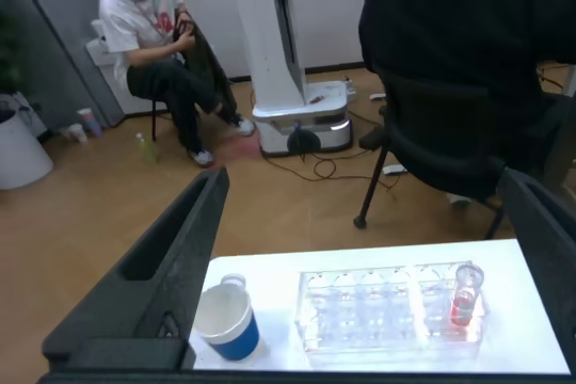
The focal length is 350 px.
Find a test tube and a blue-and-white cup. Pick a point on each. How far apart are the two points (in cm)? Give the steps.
Test tube: at (468, 273), depth ~ 39.1 cm
Blue-and-white cup: at (230, 336), depth ~ 41.2 cm
Gap across the image ~ 28.9 cm
Depth gap = 41.2 - 39.1 = 2.1 cm
Total distance = sqrt(gap across the image**2 + depth gap**2) = sqrt(28.9**2 + 2.1**2) = 29.0 cm
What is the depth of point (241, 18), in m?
1.71
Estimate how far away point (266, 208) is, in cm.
179.1
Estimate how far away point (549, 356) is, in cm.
42.4
